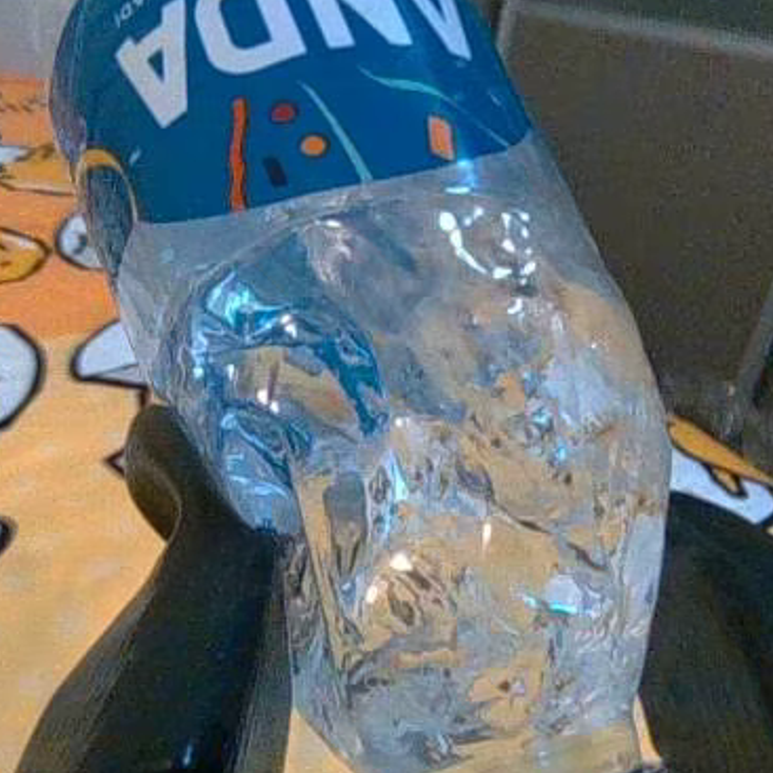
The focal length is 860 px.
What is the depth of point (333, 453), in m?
0.10
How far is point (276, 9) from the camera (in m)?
0.09
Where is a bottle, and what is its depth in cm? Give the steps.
Pixel: (378, 316)
Endpoints: (221, 483), (620, 298)
Apparent size = √((620 − 221)² + (483 − 298)²) = 440 px
Real size ≈ 5.1 cm
Depth = focal length × real size ÷ apparent size = 860 × 5.1 ÷ 440 = 10.0 cm
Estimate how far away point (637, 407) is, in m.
0.10
